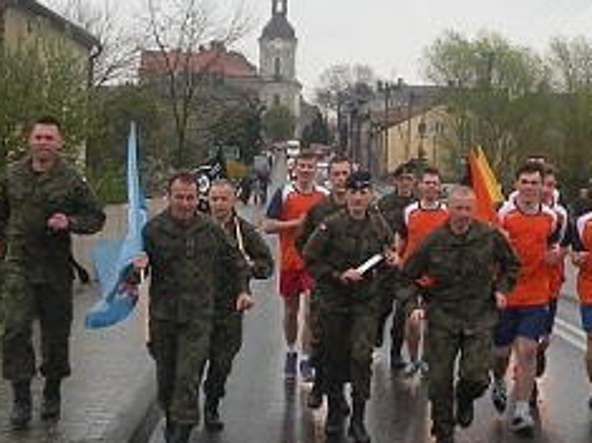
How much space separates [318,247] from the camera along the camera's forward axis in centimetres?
972

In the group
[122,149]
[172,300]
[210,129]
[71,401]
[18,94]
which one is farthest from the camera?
[210,129]

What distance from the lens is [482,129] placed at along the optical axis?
64.1 m

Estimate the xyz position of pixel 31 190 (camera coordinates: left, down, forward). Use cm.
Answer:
(159, -19, 942)

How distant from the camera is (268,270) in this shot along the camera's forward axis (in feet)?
31.0

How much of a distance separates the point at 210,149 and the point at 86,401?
39.1 meters

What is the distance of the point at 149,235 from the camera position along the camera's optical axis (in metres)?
8.95

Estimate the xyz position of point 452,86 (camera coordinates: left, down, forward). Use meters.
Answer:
(-6.99, -6.03, 69.10)

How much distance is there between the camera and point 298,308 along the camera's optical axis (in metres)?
12.6

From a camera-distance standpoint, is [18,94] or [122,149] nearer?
[18,94]

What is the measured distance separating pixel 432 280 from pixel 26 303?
243 cm

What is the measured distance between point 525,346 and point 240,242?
2095 millimetres

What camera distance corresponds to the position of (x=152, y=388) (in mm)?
11319

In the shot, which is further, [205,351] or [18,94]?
[18,94]

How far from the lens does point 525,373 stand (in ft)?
33.7

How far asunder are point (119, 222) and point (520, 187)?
21240mm

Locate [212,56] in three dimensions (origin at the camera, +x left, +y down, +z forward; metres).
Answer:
(2.21, -4.39, 41.32)

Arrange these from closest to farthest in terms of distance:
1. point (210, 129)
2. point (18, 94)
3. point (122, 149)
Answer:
point (18, 94) < point (122, 149) < point (210, 129)

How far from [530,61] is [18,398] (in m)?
62.6

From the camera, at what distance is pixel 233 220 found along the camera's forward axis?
390 inches

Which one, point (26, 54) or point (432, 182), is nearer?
point (432, 182)

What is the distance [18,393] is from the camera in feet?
30.7

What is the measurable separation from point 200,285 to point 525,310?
2.56m
